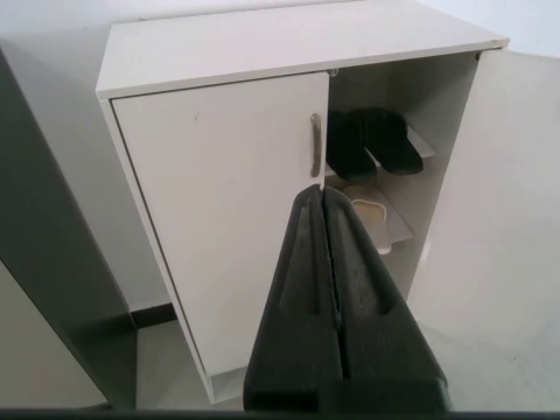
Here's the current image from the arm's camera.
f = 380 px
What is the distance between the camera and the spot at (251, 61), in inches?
Estimated at 17.0in.
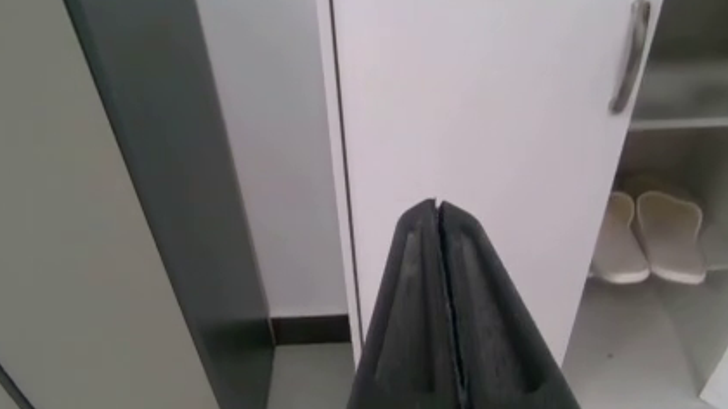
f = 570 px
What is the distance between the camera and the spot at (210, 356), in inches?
Estimated at 26.0in.
